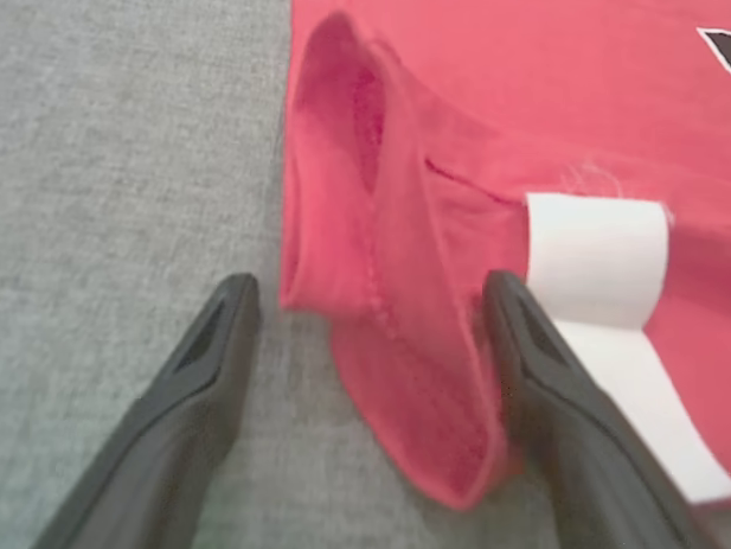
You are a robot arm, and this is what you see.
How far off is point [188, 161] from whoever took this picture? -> Point [188, 161] sits about 11.9 cm away.
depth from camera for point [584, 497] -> 7.0 cm from the camera.
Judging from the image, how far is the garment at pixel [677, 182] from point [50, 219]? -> Just about 13.6 cm.
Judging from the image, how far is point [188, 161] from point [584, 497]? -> About 9.4 cm, straight-line.
